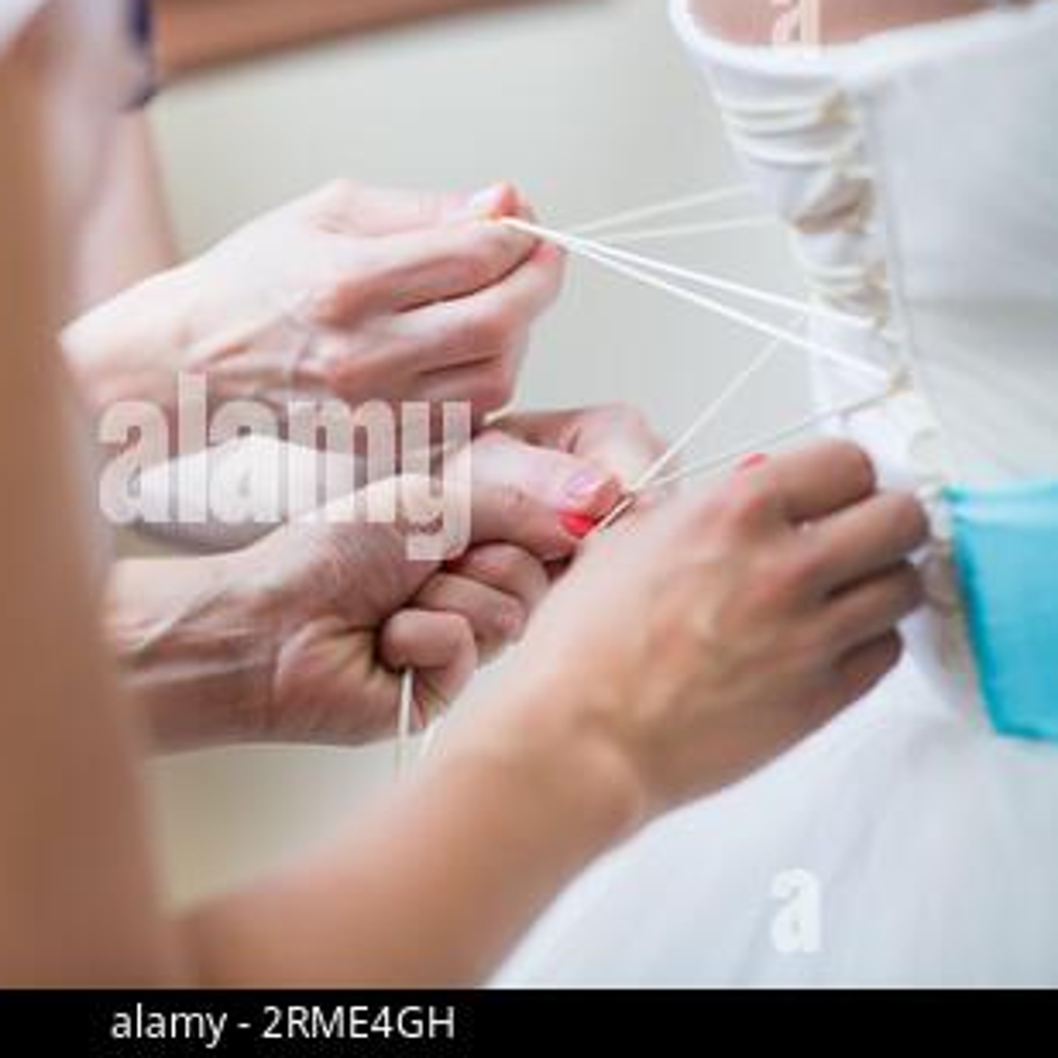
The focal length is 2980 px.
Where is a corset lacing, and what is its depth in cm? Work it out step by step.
Position in the image: (853, 290)
Edges: (784, 97), (970, 661)
Apparent size = √((970 - 784)² + (661 - 97)²) = 594 px
Actual size ≈ 20.0 cm
Depth = focal length × actual size / apparent size = 2980 × 20.0 / 594 = 100.3 cm
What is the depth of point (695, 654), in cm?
92.6
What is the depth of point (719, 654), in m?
0.927
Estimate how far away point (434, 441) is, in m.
1.126
